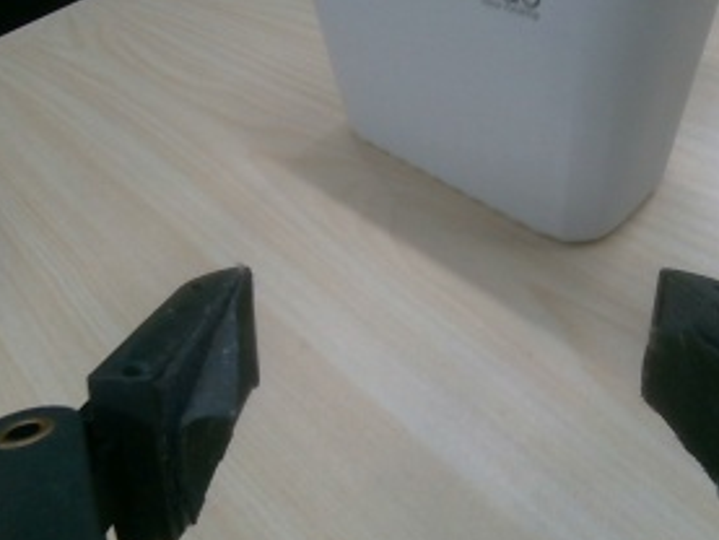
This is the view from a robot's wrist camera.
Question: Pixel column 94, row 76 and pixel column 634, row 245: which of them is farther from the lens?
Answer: pixel column 94, row 76

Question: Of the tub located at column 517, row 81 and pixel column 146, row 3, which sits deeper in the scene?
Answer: pixel column 146, row 3

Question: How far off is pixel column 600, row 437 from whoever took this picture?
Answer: about 166 millimeters

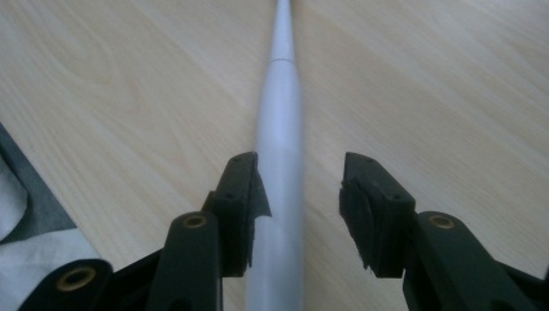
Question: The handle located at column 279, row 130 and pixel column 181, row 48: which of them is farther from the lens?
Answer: pixel column 181, row 48

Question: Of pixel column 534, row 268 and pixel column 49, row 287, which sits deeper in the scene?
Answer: pixel column 534, row 268

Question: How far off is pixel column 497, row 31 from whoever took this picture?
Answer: about 174 millimeters

